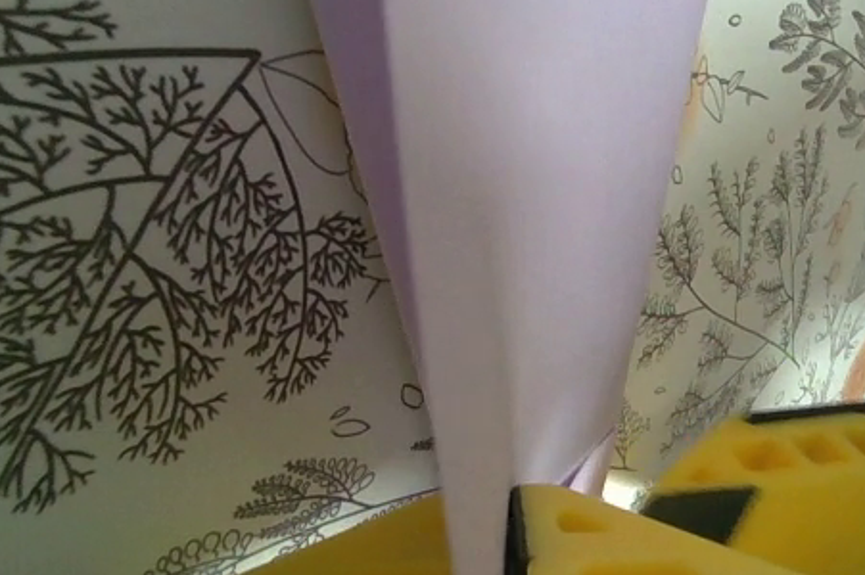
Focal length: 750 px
how far to the sheet at x=530, y=108 from gripper tips in each direction
a. 0.002 m to the right / 0.046 m down / 0.024 m forward
b. 0.002 m to the right / 0.046 m up / 0.024 m forward
b
